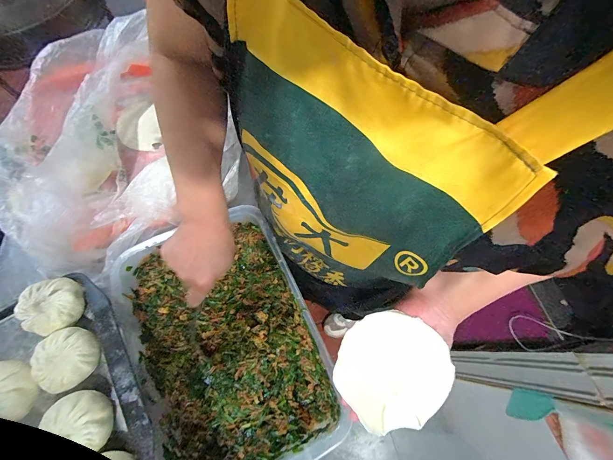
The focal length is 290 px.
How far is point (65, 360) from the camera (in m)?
0.321
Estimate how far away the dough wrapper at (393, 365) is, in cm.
31.6
